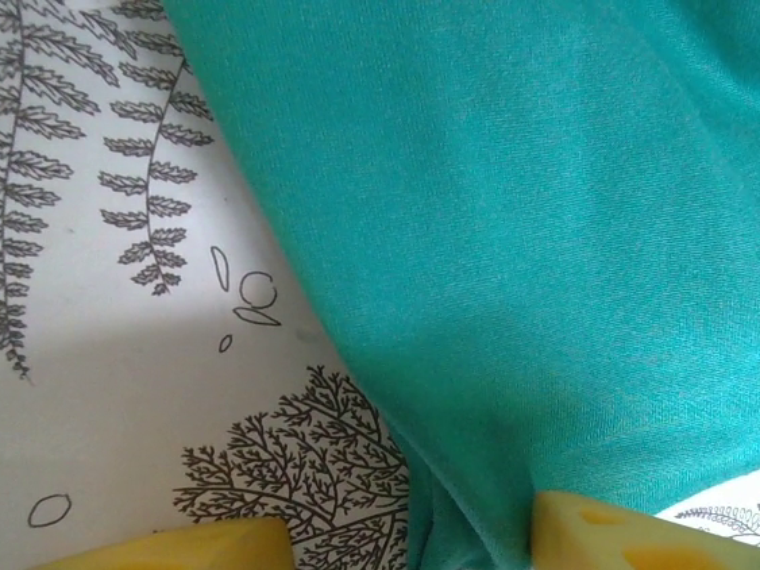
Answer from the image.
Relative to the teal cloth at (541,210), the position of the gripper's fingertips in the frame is lower.
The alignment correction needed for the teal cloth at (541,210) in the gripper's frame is 0.9 in right and 2.0 in up.
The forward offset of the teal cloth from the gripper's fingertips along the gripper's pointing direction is 0.8 in.
